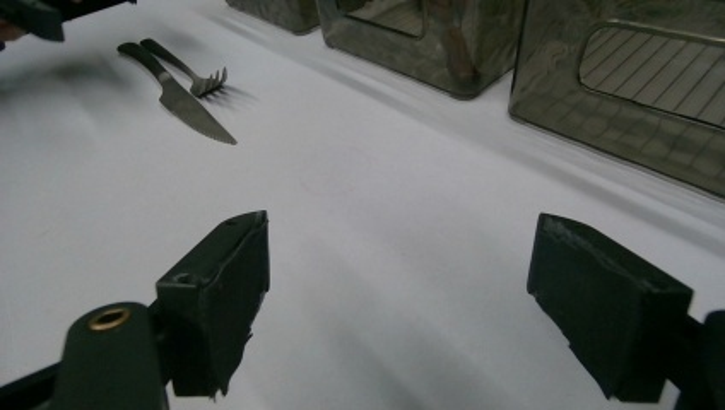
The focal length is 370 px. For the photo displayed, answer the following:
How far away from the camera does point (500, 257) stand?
152 mm

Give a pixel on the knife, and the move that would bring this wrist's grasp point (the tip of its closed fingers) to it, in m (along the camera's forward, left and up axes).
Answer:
(192,106), offset (0.157, 0.132, 0.078)

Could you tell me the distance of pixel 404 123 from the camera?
0.729 ft

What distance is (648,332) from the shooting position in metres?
0.064

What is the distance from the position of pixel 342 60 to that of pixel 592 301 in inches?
10.09

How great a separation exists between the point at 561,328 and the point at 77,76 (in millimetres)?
424

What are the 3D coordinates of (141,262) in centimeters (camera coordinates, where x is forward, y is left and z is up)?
(18.0, 10.7, -2.8)

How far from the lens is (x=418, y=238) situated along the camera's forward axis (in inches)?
6.48

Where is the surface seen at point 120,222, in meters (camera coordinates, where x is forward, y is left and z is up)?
(0.200, 0.131, -0.010)

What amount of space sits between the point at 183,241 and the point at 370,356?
0.364 ft

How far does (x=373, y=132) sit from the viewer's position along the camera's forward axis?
221 millimetres

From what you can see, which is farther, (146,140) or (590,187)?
(146,140)

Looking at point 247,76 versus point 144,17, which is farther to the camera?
point 144,17

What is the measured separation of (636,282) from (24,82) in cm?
47.3

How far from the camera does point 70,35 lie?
0.413 metres

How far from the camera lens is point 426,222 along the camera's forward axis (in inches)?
6.68

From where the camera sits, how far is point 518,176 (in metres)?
0.181

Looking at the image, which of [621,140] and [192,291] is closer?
[192,291]
